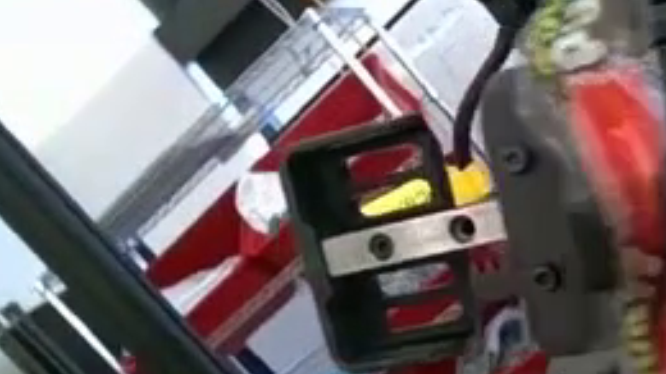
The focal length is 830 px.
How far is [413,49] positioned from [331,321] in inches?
113.37

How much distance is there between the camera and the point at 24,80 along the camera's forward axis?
12.406ft

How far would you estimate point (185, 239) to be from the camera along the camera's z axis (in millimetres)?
2871

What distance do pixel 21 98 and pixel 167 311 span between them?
11.025ft

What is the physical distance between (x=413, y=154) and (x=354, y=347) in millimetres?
48

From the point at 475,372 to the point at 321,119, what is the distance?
919mm

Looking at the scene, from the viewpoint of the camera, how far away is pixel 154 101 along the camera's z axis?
12.175 feet

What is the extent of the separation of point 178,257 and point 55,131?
3.719ft

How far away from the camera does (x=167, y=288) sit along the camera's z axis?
2.844m

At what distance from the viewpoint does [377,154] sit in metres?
0.203

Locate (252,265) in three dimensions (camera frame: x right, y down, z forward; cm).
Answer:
(-21.8, 23.1, 253.9)

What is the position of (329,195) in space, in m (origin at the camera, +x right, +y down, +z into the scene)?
(0.000, 0.002, 0.205)

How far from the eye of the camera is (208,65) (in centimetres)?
383.1

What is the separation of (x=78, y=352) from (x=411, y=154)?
110.80 inches

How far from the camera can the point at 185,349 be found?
2.001 ft

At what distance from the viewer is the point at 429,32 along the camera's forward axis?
301.2cm

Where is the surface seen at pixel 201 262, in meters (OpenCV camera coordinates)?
(-0.391, 0.242, 2.771)

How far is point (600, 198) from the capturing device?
0.102 metres
